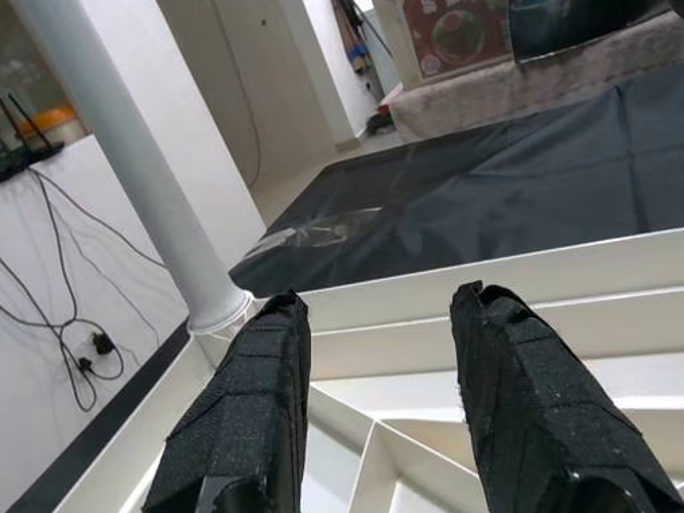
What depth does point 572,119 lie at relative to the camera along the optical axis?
0.581 meters

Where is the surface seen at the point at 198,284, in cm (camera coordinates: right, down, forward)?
(-10.0, 2.0, 37.8)

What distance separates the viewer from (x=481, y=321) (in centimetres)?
8.9

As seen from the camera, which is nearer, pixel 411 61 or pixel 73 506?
pixel 73 506

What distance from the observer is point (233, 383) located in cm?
7.3

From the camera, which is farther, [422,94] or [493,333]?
[422,94]

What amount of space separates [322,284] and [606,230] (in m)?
0.224

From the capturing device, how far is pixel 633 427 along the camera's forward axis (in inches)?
2.67

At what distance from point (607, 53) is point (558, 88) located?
90 mm

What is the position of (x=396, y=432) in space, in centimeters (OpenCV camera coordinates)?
(2.3, 7.5, 23.2)

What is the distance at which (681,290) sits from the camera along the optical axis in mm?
236

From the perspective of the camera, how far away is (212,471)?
60 millimetres

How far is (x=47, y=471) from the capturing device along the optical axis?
1.236 ft

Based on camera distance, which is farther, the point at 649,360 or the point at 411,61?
the point at 411,61

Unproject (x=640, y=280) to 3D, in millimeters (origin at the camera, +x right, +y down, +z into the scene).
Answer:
(141, 11, 258)

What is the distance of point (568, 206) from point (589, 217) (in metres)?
0.028

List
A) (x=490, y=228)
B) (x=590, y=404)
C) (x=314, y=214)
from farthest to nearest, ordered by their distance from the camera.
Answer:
(x=314, y=214) > (x=490, y=228) > (x=590, y=404)

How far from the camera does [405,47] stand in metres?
1.055

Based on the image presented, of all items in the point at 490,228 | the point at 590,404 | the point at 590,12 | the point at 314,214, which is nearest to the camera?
the point at 590,404

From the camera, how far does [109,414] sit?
16.02 inches

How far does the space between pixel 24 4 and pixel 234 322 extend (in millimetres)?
236

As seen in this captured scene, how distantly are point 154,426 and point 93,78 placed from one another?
223mm

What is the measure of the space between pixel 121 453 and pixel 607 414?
31.9 centimetres
